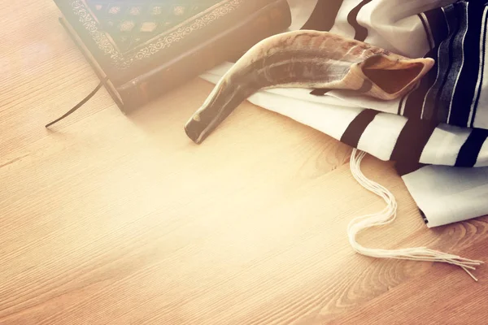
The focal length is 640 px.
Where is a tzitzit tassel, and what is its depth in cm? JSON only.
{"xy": [389, 218], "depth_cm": 67.4}
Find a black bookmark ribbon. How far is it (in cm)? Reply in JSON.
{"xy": [79, 103], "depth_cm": 79.5}
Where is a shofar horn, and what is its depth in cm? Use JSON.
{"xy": [307, 71], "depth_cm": 74.5}
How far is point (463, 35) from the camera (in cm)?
69.2
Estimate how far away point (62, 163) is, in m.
0.76
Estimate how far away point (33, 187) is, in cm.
75.1
